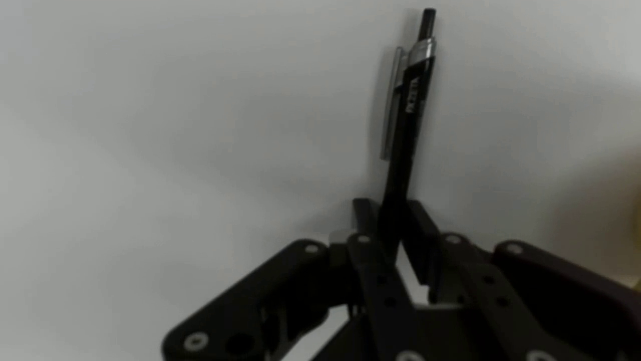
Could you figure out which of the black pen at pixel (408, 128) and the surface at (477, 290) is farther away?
black pen at pixel (408, 128)

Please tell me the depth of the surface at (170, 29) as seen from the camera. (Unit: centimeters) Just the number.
15.1

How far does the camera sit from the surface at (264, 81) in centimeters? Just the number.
15.8

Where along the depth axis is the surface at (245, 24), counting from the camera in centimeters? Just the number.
14.9

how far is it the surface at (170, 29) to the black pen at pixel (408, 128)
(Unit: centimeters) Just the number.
10.7

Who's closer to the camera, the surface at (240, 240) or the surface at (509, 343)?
surface at (509, 343)

